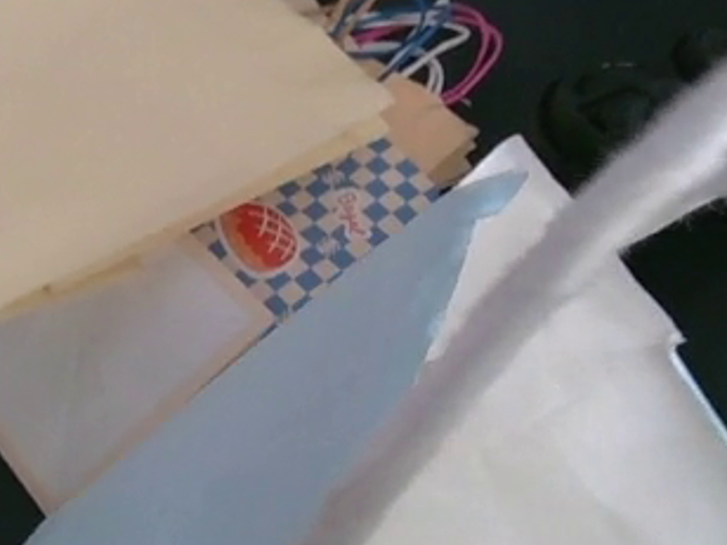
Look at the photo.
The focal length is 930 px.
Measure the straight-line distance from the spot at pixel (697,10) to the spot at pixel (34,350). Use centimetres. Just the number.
51.3
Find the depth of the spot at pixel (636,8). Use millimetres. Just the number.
692
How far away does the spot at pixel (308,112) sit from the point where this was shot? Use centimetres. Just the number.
51.2
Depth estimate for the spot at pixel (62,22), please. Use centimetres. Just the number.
53.0
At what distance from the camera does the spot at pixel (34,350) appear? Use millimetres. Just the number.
463
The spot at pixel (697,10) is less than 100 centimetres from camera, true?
Yes
